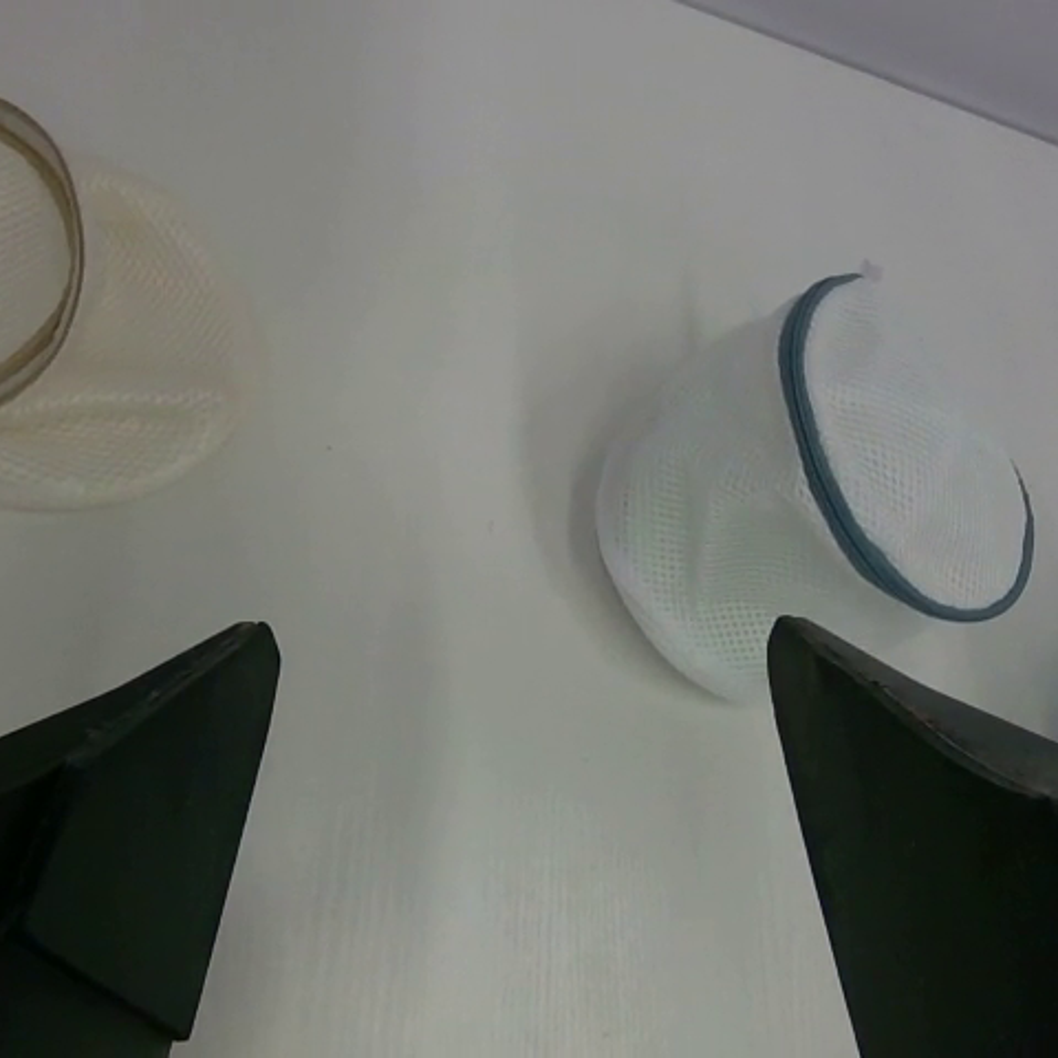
The estimated depth of the laundry bag at (x=803, y=474) from the camera is thirty-two centimetres.
In reality, the laundry bag at (x=803, y=474) is sixteen centimetres wide.
Along the camera's viewing axis, the blue zip strip is thirty-two centimetres out.
